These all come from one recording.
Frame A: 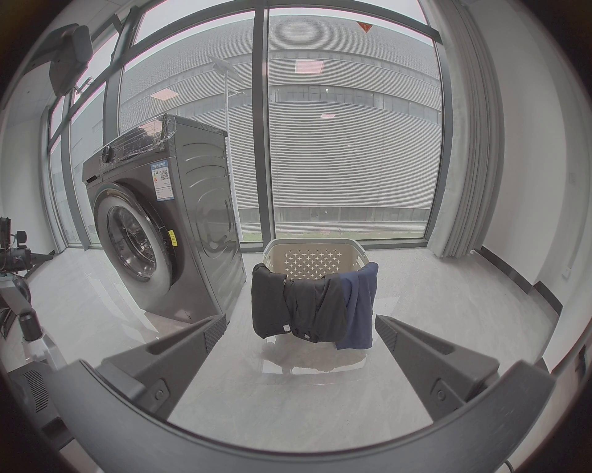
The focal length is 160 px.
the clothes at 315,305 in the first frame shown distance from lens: 47.5 cm
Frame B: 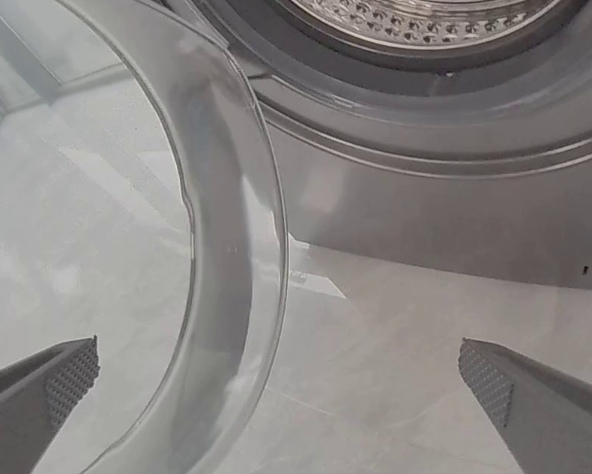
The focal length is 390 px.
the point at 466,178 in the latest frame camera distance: 34.0 cm
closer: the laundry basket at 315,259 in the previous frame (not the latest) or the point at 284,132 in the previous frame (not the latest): the laundry basket at 315,259 in the previous frame (not the latest)
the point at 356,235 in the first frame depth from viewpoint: 131.6 cm
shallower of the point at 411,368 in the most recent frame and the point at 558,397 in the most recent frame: the point at 558,397 in the most recent frame
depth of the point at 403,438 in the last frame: 46.1 cm
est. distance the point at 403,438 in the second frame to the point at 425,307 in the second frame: 17.3 cm
